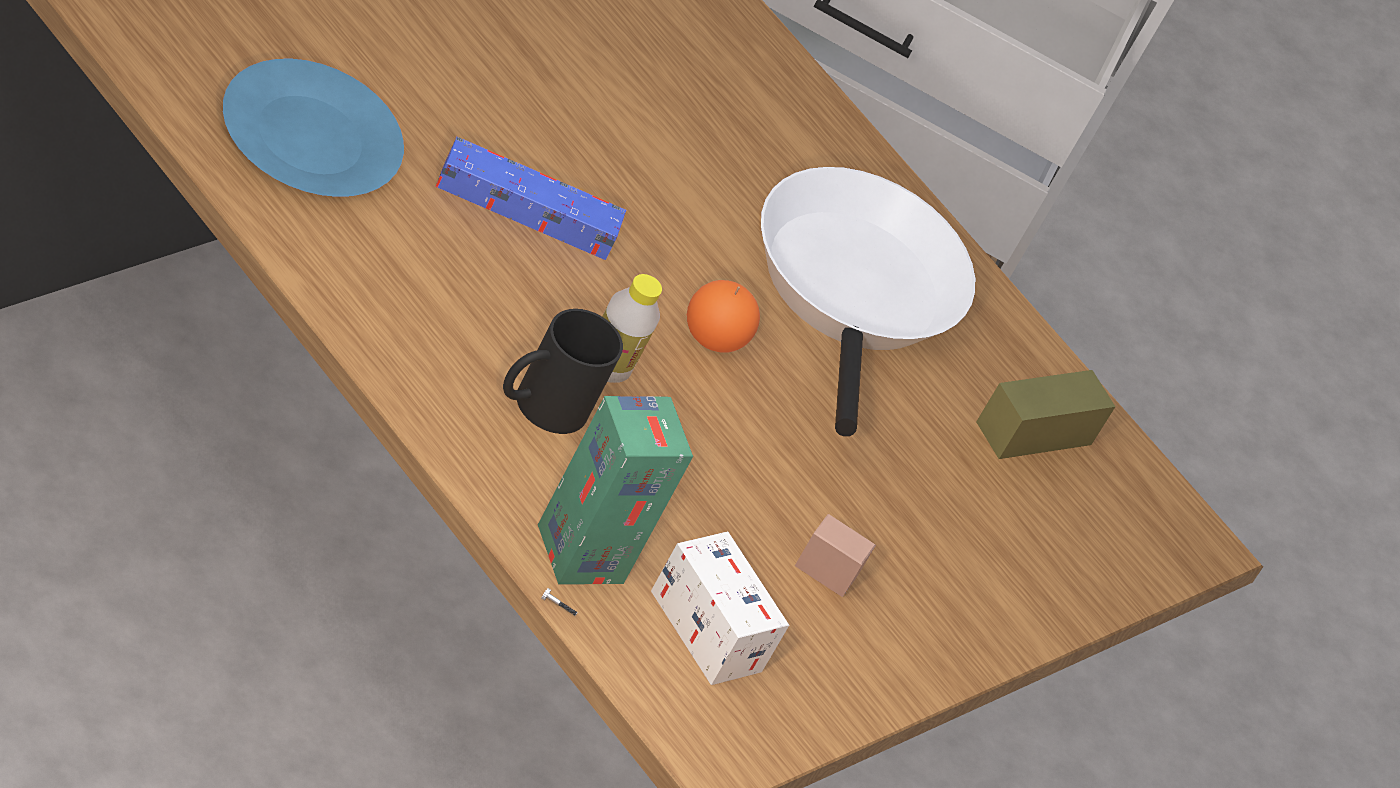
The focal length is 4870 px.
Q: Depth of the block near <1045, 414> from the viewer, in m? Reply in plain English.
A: The distance between the lens and the block near <1045, 414> is 4.96 m.
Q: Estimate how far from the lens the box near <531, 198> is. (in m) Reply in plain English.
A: The camera's distance to the box near <531, 198> comes out to 4.93 m.
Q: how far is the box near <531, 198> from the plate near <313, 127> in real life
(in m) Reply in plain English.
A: The direct distance between the plate near <313, 127> and the box near <531, 198> works out to 0.23 m.
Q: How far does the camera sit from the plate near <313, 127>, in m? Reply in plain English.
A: The distance between the lens and the plate near <313, 127> is 4.93 m.
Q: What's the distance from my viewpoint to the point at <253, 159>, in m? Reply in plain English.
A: The point at <253, 159> sits 4.85 m from the camera.
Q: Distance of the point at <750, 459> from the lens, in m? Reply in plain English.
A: Looking through the camera, the point at <750, 459> is about 4.85 m away.
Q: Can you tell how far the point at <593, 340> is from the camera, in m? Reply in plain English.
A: The point at <593, 340> sits 4.77 m from the camera.
